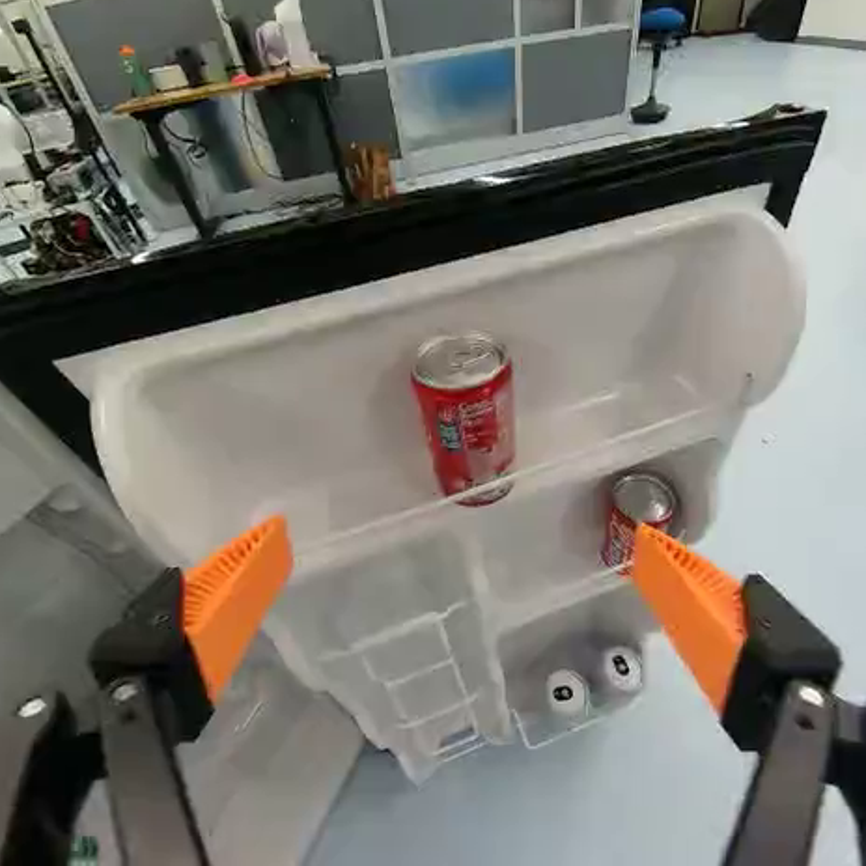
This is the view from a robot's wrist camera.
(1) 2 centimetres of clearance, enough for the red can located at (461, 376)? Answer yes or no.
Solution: no
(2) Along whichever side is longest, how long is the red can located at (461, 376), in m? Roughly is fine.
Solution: I'd guess 0.09 metres.
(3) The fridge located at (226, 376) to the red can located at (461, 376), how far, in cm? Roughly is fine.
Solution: ~12 centimetres
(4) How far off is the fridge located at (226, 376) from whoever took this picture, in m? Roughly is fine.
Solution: Somewhere near 0.23 metres.
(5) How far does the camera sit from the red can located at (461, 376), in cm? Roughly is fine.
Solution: Around 23 centimetres.
